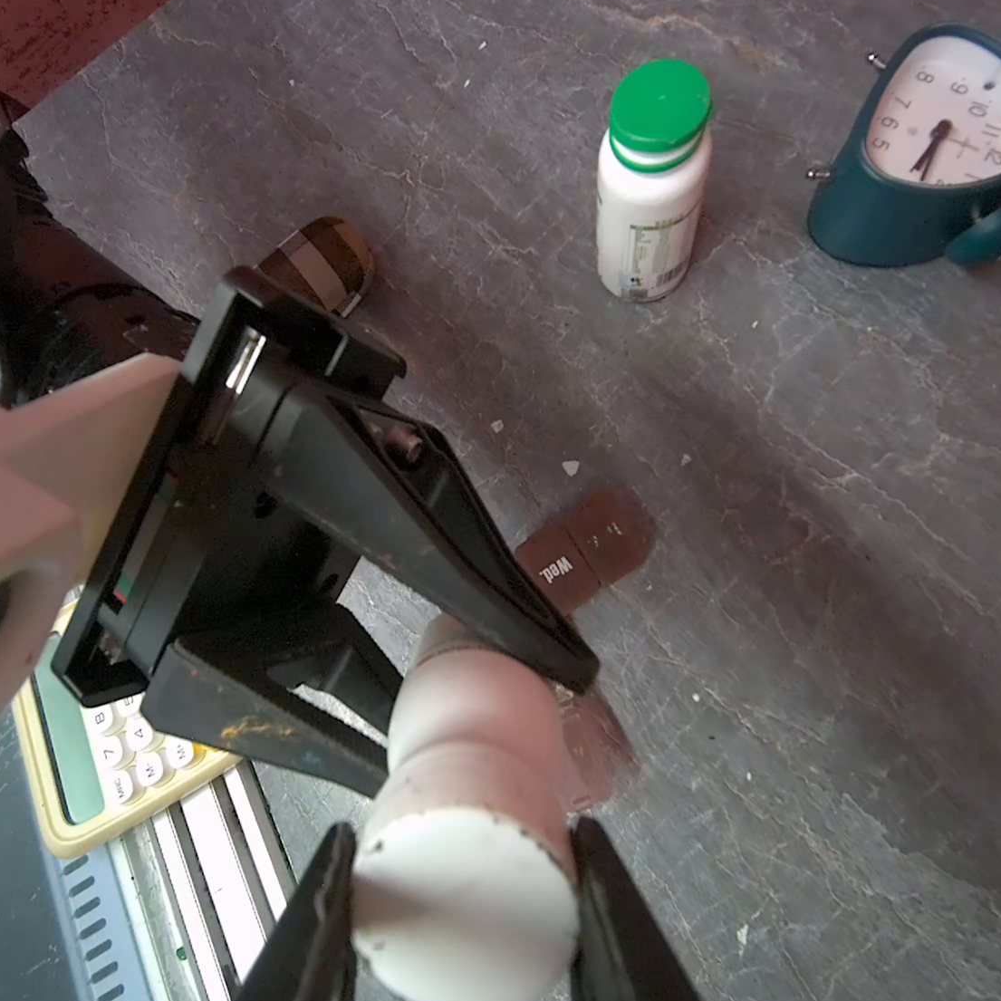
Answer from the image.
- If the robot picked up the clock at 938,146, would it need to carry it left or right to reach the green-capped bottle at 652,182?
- Left.
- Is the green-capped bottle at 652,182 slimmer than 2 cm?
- Nope.
